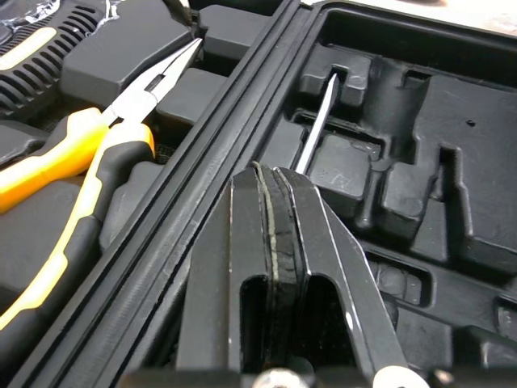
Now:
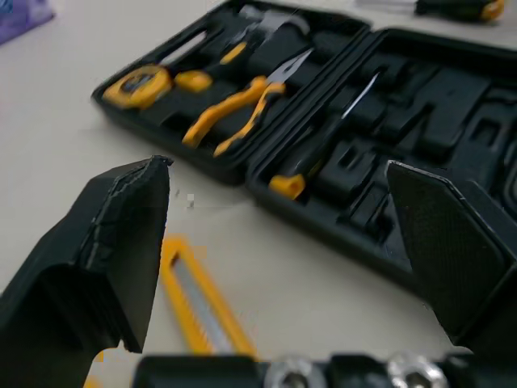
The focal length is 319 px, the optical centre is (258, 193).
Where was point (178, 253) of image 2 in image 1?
out of view
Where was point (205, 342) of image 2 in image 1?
out of view
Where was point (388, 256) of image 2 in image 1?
out of view
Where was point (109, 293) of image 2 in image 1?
on the gripper
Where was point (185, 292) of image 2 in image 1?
out of view
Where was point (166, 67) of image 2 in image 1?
out of view
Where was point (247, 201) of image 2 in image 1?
out of view
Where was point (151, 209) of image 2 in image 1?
on the gripper
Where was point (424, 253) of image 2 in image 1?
on the gripper
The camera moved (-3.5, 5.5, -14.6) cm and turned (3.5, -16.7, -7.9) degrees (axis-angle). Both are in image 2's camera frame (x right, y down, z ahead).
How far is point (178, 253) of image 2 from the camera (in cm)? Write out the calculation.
In image 1: out of view, so can't triangulate
Depth by eye ≈ 22.2 cm
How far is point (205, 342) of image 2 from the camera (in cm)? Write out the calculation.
In image 1: out of view, so can't triangulate
Depth by eye ≈ 18.0 cm
